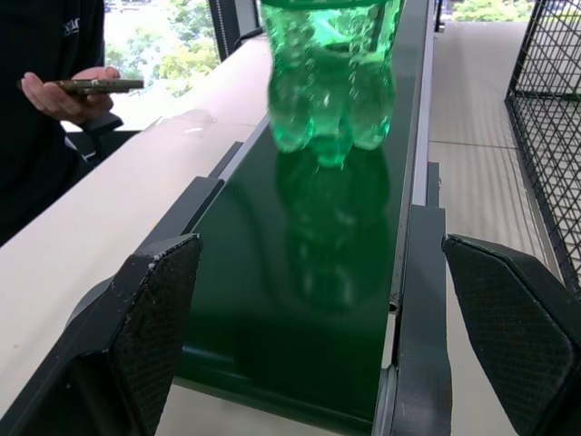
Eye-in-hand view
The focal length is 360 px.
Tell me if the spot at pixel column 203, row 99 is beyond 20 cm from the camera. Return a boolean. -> true
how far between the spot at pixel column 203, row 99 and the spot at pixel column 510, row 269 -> 44.8 cm
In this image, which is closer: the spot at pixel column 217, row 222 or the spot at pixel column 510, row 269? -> the spot at pixel column 510, row 269
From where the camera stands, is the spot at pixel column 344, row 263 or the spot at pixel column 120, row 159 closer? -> the spot at pixel column 344, row 263
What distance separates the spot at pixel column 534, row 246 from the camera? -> 21.7 cm
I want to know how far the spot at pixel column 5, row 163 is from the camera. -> 53.1 cm
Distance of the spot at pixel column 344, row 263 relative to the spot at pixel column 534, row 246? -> 15.4 cm
